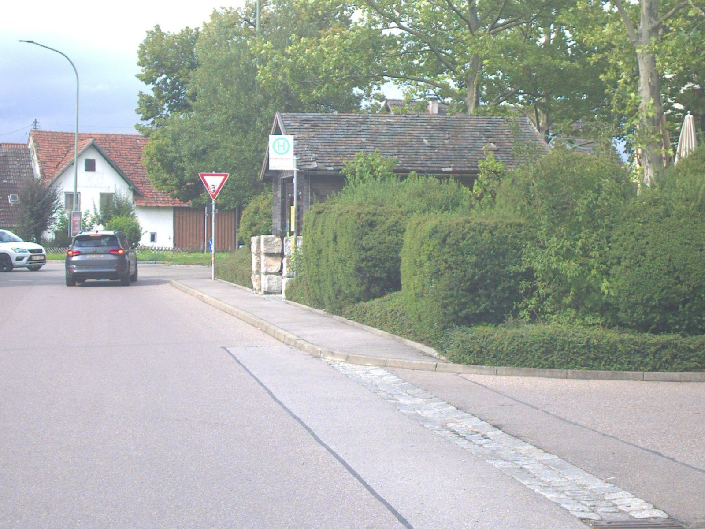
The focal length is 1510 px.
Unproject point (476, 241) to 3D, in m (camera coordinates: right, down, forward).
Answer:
(1.37, -0.25, 16.60)

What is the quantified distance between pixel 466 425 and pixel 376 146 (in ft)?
60.4

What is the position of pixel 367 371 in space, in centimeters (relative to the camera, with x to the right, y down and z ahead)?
(17, 118, 1681)

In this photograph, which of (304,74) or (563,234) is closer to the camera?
(563,234)

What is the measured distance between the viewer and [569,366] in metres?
15.6

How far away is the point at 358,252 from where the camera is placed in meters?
22.3

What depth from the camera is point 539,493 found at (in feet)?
29.1

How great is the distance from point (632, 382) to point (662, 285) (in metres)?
1.01

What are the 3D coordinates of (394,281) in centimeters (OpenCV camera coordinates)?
(61, 25, 2189)

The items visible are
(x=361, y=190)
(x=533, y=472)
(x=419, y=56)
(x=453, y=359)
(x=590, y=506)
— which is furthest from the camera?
(x=419, y=56)

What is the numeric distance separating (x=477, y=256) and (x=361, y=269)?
5.90 meters

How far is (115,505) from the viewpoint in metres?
8.58

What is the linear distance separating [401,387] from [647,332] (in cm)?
265

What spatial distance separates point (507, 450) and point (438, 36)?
27.3 metres

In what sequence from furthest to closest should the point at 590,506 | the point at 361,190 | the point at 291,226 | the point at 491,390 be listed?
the point at 291,226
the point at 361,190
the point at 491,390
the point at 590,506

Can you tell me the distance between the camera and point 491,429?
11.9 m

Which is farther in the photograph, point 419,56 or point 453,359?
point 419,56

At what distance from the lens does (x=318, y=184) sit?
96.9 ft

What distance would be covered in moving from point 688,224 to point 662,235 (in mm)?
276

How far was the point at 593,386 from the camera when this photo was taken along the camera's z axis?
14.9 metres

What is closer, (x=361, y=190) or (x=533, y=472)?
(x=533, y=472)

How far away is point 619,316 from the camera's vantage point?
1590cm

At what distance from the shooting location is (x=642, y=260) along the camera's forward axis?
603 inches
